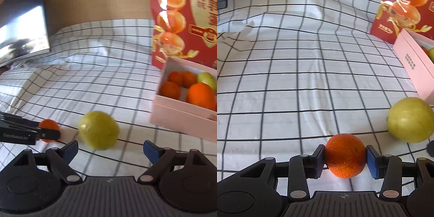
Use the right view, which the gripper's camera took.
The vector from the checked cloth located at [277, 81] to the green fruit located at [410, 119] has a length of 19.4 cm.
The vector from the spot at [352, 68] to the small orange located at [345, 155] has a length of 19.7 cm.
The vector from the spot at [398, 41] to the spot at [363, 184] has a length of 34.9 cm.
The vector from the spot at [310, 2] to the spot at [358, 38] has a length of 15.5 cm.
